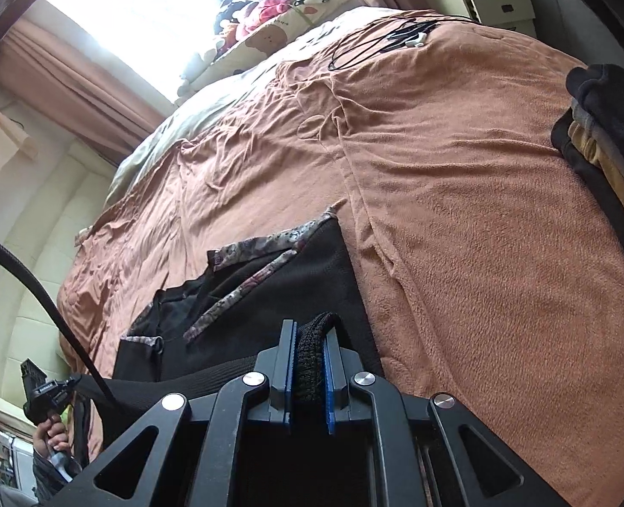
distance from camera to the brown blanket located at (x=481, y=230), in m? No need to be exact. 0.20 m.
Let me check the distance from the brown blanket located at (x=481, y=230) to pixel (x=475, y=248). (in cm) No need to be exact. 2 cm.
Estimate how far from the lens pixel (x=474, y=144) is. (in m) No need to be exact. 0.23 m.
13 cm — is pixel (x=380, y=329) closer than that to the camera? No.
